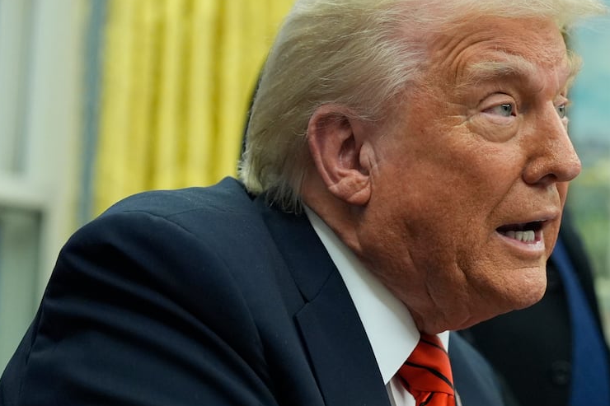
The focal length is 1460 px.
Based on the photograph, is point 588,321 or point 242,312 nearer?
point 242,312

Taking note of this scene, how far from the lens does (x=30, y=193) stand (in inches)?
174

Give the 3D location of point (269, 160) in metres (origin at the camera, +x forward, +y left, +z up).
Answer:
(1.92, 0.05, 0.06)

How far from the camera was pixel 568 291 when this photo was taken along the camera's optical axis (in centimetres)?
264

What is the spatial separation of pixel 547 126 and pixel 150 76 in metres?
2.46

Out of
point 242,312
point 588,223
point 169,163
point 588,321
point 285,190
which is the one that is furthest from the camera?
point 588,223

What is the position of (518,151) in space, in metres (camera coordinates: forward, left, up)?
(1.83, -0.27, 0.07)

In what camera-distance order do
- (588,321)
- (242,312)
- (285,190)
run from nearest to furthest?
(242,312), (285,190), (588,321)

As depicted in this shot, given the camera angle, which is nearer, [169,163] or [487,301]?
[487,301]

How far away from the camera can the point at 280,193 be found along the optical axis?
1.89 m

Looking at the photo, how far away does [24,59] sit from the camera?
4592 mm

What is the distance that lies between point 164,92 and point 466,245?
2.45m

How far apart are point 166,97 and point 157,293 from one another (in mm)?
2641

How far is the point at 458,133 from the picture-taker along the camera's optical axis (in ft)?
5.97

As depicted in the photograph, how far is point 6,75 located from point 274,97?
9.06 feet

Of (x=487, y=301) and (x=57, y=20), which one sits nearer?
(x=487, y=301)

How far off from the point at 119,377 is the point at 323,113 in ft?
1.74

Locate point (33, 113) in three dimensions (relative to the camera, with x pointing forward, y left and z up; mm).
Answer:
(4512, 814, 269)

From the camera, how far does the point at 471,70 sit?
182cm

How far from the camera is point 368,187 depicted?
1832 millimetres

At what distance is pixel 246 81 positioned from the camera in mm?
4234

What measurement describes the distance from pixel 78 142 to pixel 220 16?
549mm

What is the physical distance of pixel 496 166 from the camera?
181cm
